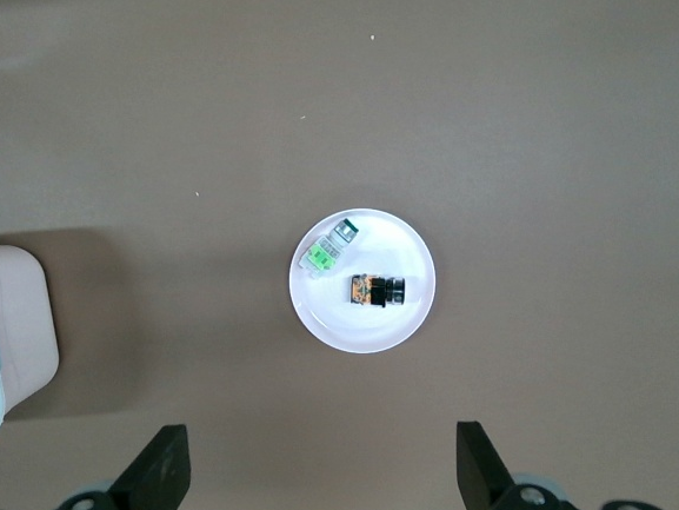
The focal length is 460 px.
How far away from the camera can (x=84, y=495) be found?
0.11m

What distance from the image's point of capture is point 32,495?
0.66m

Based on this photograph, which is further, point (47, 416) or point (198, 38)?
point (47, 416)

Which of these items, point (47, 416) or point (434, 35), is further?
point (47, 416)

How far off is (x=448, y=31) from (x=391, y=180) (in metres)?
0.19

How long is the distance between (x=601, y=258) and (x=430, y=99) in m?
0.30

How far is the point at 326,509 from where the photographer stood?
2.058 ft

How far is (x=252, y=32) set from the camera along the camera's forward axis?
0.57 m

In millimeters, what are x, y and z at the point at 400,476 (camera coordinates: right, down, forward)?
(84, 305, 615)

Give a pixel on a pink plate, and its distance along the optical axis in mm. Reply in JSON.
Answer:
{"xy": [414, 316], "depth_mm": 584}

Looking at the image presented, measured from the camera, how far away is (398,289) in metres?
0.57

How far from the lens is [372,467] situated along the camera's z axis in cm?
61.7

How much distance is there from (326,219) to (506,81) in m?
0.28

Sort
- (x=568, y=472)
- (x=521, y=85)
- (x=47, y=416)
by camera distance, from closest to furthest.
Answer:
1. (x=521, y=85)
2. (x=568, y=472)
3. (x=47, y=416)

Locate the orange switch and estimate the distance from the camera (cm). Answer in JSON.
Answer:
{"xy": [378, 291], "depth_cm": 56.8}

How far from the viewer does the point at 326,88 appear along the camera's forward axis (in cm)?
57.5

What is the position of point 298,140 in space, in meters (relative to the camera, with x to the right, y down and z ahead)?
(-0.052, -0.145, 0.583)

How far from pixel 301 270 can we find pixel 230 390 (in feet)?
0.64

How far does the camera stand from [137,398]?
0.63 metres
